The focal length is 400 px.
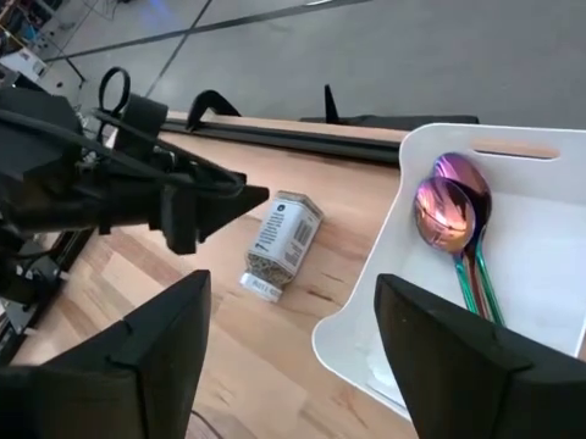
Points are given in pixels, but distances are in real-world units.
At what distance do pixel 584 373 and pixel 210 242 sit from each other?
47.1 centimetres

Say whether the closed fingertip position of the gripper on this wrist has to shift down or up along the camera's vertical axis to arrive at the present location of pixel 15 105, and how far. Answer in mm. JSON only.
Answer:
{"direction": "up", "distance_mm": 91}

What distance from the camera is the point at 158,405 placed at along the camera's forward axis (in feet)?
0.212

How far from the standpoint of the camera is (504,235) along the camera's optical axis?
1.053 ft

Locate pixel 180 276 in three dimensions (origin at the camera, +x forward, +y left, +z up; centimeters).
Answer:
(50.6, 14.8, -7.4)

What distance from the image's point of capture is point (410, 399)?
8.8 cm

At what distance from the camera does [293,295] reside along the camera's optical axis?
1.315 ft

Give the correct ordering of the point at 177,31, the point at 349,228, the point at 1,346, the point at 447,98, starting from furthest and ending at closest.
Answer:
the point at 177,31
the point at 447,98
the point at 1,346
the point at 349,228

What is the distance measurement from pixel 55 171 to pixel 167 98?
287.5cm

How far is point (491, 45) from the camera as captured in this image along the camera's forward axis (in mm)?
1537

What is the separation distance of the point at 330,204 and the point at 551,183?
0.644ft

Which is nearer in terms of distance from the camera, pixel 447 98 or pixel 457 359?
pixel 457 359

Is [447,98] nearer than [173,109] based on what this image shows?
Yes

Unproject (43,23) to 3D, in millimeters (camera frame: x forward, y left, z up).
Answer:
(5349, 3570, 2806)

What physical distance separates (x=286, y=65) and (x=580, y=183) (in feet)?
6.941

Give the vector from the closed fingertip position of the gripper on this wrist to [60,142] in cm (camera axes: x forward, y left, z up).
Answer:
(12.5, 14.6, 6.8)

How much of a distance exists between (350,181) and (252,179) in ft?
0.478

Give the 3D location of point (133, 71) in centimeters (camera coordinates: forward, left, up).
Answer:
(354.2, 147.4, 137.1)

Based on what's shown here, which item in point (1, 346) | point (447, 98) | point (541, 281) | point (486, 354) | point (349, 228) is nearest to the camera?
point (486, 354)

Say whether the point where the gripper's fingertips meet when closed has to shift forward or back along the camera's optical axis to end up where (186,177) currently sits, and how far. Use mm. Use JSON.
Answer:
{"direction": "forward", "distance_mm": 179}

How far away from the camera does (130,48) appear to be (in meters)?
3.924

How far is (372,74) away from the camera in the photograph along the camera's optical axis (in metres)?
1.808

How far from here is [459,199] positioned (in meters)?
0.309

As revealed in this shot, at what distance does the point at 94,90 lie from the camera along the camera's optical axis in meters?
3.878

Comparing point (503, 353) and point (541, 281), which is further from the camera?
point (541, 281)

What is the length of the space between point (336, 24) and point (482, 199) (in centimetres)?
210.4

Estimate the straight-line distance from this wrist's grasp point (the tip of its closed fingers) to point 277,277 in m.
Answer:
0.282
